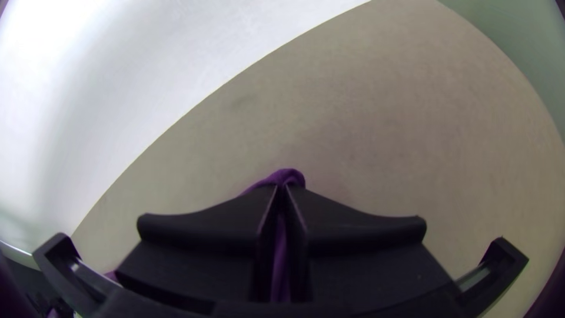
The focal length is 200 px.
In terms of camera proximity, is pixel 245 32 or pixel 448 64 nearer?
pixel 448 64

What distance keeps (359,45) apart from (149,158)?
0.28 m

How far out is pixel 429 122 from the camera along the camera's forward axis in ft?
0.44

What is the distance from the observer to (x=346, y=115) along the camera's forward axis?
0.16m

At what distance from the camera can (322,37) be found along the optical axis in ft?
0.67

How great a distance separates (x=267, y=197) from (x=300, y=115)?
4.16 inches

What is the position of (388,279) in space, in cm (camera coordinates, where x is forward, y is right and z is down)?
(2.9, 2.2, 2.9)

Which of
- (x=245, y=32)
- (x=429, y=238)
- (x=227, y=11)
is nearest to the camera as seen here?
(x=429, y=238)

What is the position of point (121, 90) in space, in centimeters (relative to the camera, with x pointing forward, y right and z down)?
(20.4, -21.9, -6.0)

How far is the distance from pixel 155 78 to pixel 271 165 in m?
0.20

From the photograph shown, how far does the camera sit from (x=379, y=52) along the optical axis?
0.17 m

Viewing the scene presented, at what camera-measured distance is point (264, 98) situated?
191 mm

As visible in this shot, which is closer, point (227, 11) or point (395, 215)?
point (395, 215)

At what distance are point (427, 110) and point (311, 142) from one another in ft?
0.34

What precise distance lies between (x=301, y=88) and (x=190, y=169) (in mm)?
134

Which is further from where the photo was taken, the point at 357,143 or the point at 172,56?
the point at 172,56

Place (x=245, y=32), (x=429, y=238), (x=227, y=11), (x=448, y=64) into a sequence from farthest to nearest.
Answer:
(x=245, y=32)
(x=227, y=11)
(x=448, y=64)
(x=429, y=238)

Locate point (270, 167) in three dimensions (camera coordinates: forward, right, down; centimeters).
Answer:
(16.0, -1.0, 2.6)

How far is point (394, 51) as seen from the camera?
169 millimetres

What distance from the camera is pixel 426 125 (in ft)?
0.44

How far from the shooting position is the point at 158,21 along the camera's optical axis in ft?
0.57

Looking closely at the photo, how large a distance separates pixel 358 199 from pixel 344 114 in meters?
0.07

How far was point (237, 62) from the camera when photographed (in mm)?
273
